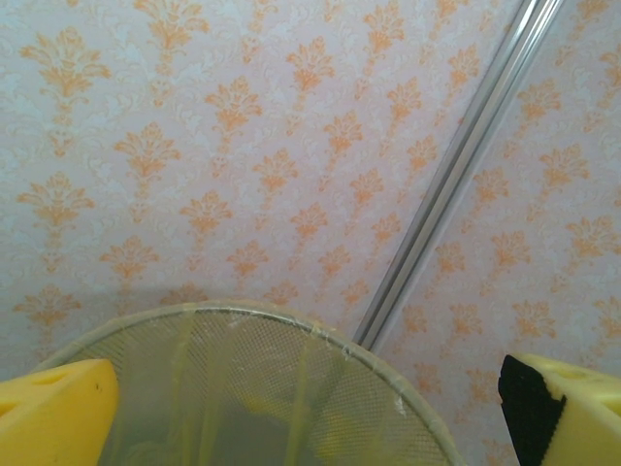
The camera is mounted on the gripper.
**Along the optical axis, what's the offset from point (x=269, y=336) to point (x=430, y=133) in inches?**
8.5

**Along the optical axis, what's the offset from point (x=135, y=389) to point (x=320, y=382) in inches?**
1.9

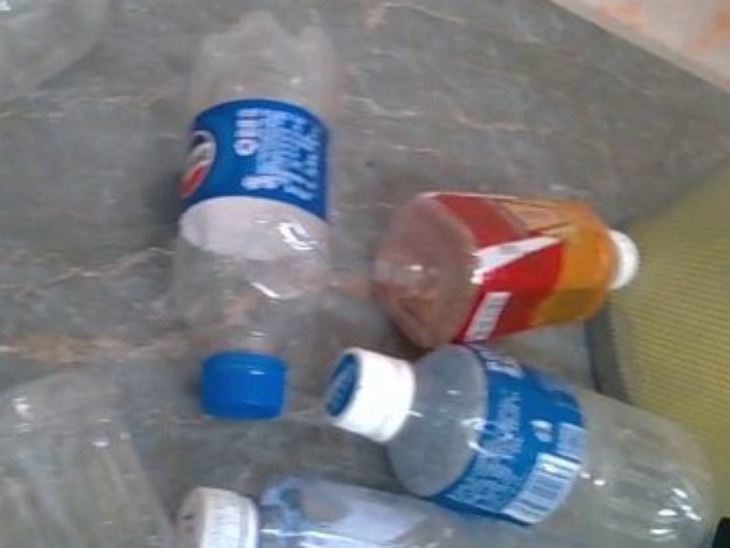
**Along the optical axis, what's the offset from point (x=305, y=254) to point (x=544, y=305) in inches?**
2.4

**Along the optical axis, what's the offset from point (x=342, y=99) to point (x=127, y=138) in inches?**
-3.0

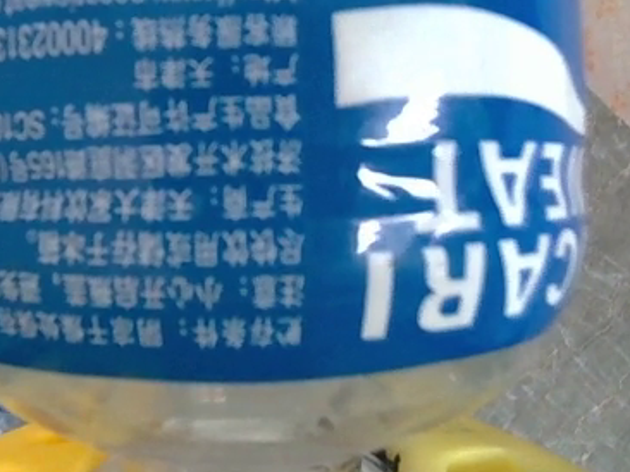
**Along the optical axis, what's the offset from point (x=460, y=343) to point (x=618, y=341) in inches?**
16.8

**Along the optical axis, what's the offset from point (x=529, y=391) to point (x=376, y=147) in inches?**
-15.5

